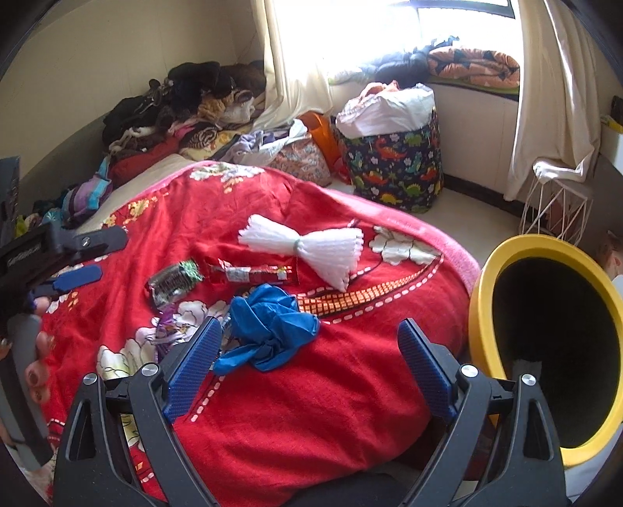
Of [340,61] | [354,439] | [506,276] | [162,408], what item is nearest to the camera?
[162,408]

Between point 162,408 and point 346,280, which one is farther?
point 346,280

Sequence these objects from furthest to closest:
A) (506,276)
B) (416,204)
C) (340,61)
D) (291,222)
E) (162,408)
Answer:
(340,61), (416,204), (291,222), (506,276), (162,408)

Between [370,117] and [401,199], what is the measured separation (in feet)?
1.409

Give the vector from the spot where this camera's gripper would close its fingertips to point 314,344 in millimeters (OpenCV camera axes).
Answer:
(2, 32, 47)

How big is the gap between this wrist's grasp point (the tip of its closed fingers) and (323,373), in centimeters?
6.1

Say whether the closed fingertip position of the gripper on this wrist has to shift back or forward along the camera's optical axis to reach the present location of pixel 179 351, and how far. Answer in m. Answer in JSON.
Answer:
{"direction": "back", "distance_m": 0.047}

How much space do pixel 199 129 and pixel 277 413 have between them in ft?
5.667

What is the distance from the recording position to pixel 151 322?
20.1 centimetres

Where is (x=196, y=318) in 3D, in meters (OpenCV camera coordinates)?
(-0.116, 0.064, 0.219)

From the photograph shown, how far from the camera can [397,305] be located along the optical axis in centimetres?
19.4

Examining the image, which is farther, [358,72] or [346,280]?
[358,72]

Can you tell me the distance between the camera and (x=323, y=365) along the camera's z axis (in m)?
0.166

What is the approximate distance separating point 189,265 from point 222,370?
0.509 ft

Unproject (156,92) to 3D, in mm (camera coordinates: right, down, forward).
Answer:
(-1103, -1171, 1141)

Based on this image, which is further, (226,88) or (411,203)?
(226,88)

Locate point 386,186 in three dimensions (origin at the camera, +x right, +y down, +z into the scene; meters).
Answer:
(0.375, -0.339, 1.096)

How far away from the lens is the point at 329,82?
1343mm

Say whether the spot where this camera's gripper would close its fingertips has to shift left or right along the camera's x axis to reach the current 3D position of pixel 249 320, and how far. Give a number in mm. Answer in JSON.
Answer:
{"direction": "left", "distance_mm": 47}

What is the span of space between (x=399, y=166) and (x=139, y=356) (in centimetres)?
110.3

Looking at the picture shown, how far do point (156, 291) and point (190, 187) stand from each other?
339mm

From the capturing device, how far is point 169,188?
1.828 feet

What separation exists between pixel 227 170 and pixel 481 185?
130.4 cm

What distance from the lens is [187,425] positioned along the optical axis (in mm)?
129

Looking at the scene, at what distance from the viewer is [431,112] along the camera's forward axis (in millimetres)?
844

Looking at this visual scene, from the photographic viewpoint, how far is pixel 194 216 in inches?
14.42

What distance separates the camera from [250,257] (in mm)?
265
